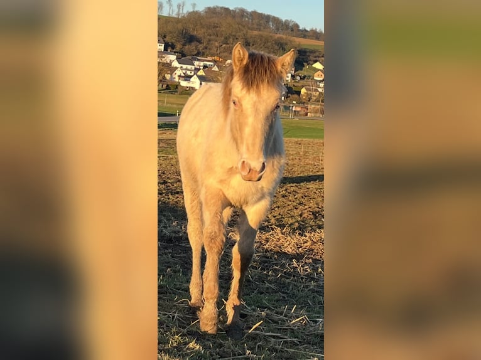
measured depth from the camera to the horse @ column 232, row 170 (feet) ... 11.4
